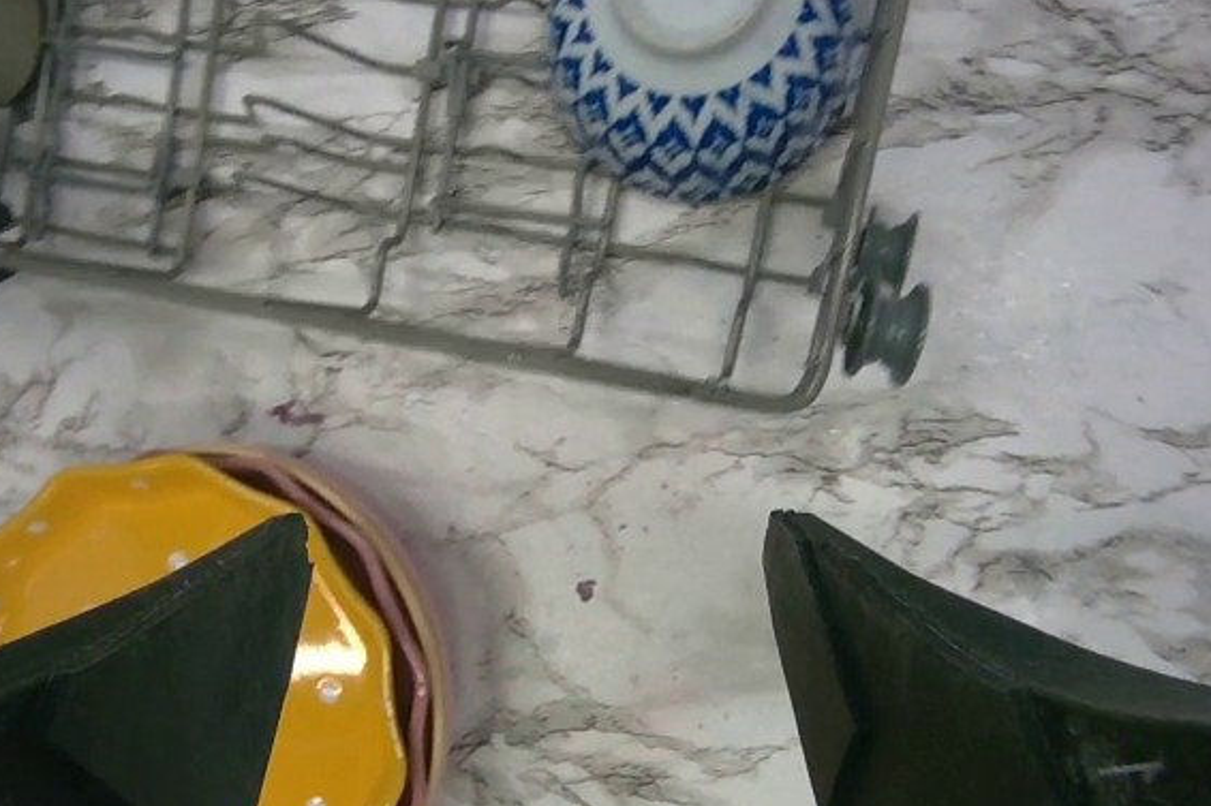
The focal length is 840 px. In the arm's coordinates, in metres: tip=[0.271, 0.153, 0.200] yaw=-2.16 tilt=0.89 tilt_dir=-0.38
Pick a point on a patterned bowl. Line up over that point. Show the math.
Patterned bowl: pixel (702, 31)
Spot straight below the gripper: (678, 472)
Error right in the picture ~ 0.019 m
Error up in the picture ~ 0.138 m
Picture right, in the arm's axes = (cos(yaw), sin(yaw)) = (cos(-2.16), sin(-2.16)) = (-0.556, -0.831)
Picture up, in the arm's axes = (-sin(yaw), cos(yaw)) = (0.831, -0.556)
Move = error right * picture right + error up * picture up = 0.019 * (-0.556, -0.831) + 0.138 * (0.831, -0.556) = (0.104, -0.093) m
New position = tip + move = (0.271, 0.153) + (0.104, -0.093) = (0.375, 0.060) m
Length of the move = sqrt(0.104**2 + (-0.093)**2) = 0.140 m
Lined up before moving (within 0.02 m)? 0.140 >= 0.02, so no
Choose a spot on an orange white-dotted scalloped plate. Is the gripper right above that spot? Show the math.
Orange white-dotted scalloped plate: pixel (103, 533)
Spot straight below the gripper: (678, 472)
Error right in the picture ~ -0.219 m
Error up in the picture ~ -0.021 m
Picture right, in the arm's axes = (cos(yaw), sin(yaw)) = (cos(-2.16), sin(-2.16)) = (-0.556, -0.831)
Picture up, in the arm's axes = (-sin(yaw), cos(yaw)) = (0.831, -0.556)
Move = error right * picture right + error up * picture up = -0.219 * (-0.556, -0.831) + (-0.021) * (0.831, -0.556) = (0.104, 0.194) m
New position = tip + move = (0.271, 0.153) + (0.104, 0.194) = (0.375, 0.347) m
Length of the move = sqrt(0.104**2 + 0.194**2) = 0.220 m
Lined up (within 0.02 m)? 0.220 >= 0.02, so no
